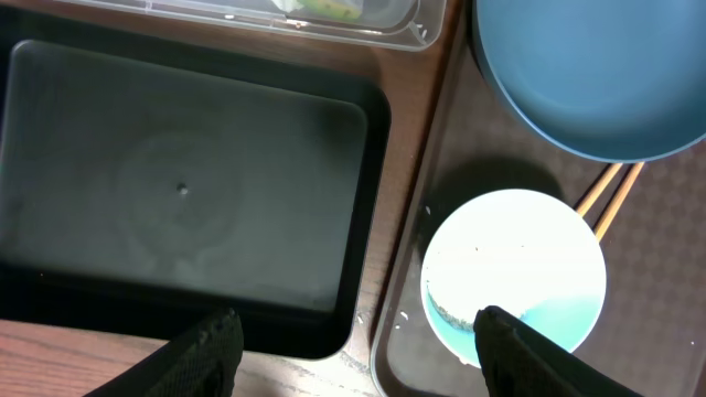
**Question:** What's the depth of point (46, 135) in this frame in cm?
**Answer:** Looks like 25.2 cm.

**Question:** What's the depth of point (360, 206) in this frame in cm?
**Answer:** Looks like 26.9 cm.

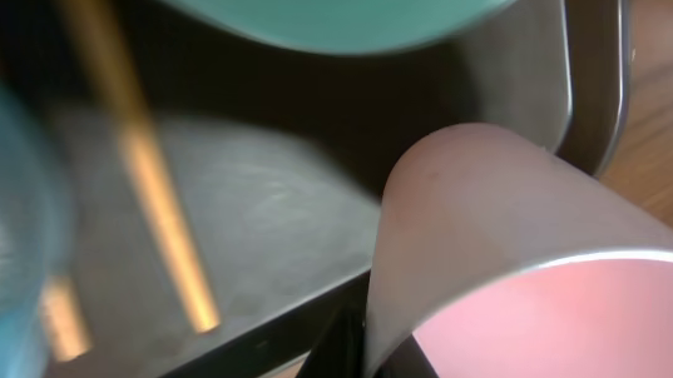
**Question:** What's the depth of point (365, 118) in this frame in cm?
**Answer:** Looks like 14.4 cm.

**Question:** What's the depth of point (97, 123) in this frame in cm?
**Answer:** Looks like 12.4 cm.

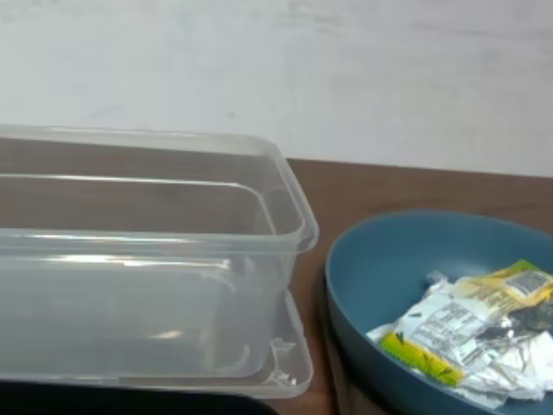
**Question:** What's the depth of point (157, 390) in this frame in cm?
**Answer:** Looks like 26.3 cm.

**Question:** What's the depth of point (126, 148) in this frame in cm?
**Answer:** Looks like 37.6 cm.

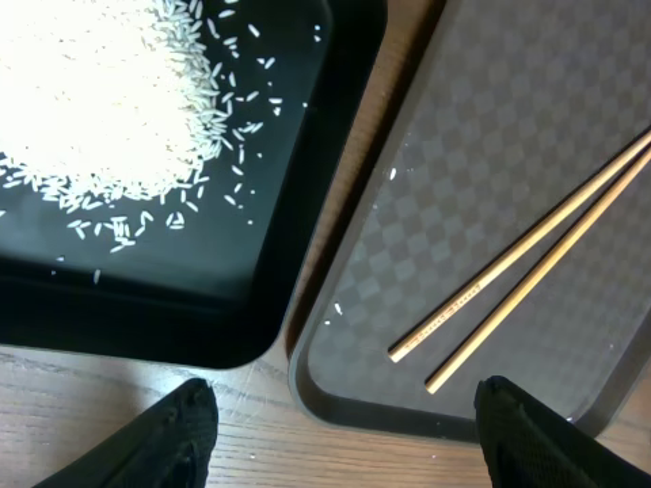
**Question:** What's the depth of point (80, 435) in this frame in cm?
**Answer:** Looks like 24.3 cm.

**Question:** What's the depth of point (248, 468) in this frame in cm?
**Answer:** Looks like 28.4 cm.

